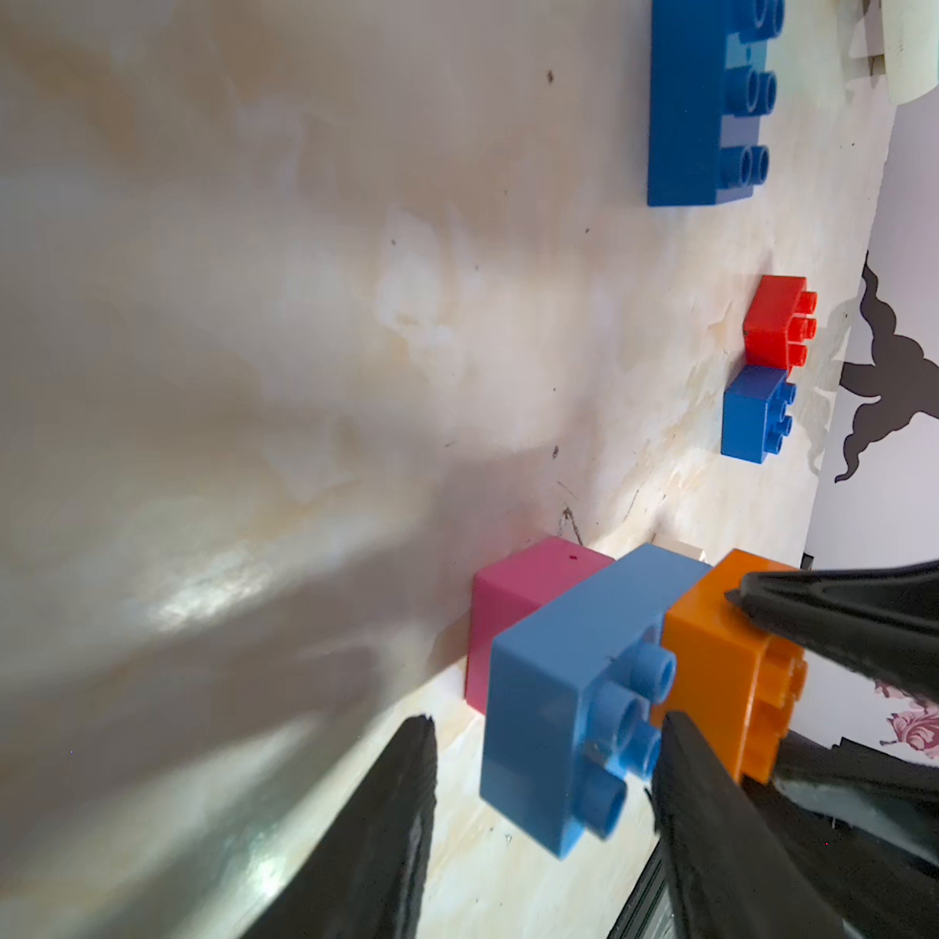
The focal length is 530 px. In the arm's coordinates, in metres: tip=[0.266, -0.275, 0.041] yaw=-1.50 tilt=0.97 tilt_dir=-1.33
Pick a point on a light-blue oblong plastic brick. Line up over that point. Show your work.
Light-blue oblong plastic brick: at (557, 692)
Spot straight below the gripper: (541, 748)
Gap right in the image ≈ -0.004 m
Gap up in the image ≈ 0.017 m
Image right, in the arm's axes = (cos(yaw), sin(yaw)) = (cos(-1.50), sin(-1.50)) = (0.071, -0.997)
Image up, in the arm's axes = (-sin(yaw), cos(yaw)) = (0.997, 0.071)
Move = gap right × image right + gap up × image up = -0.004 × (0.071, -0.997) + 0.017 × (0.997, 0.071) = (0.017, 0.005) m
Goal = tip + move = (0.266, -0.275) + (0.017, 0.005) = (0.283, -0.270) m
Length of the move = √(0.017² + 0.005²) = 0.018 m
Lined up before moving (within 0.02 m)? 0.018 < 0.02, so yes
